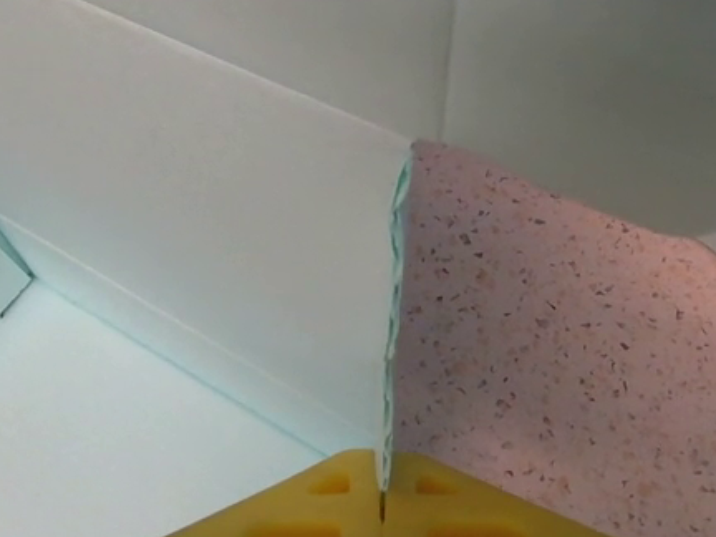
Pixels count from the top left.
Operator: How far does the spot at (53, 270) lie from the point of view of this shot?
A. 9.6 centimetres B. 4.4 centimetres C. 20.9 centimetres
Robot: C
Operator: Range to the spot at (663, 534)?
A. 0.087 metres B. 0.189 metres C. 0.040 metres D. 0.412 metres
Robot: B
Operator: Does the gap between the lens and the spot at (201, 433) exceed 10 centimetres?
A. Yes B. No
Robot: A
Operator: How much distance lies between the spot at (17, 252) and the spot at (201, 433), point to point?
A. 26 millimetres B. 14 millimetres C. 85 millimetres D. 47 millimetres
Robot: C
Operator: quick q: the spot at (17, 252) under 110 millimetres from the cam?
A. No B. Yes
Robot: A
